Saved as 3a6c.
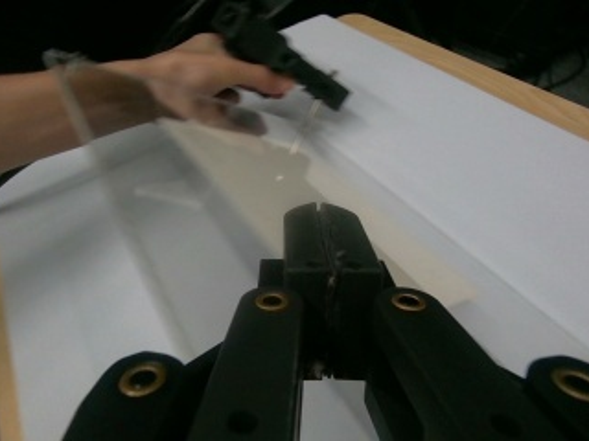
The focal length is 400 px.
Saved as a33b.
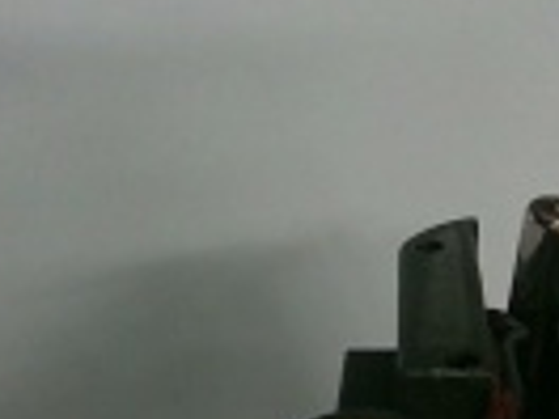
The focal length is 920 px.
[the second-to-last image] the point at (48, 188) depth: 40.0 centimetres
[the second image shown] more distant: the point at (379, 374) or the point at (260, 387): the point at (260, 387)
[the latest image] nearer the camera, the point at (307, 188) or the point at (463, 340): the point at (463, 340)
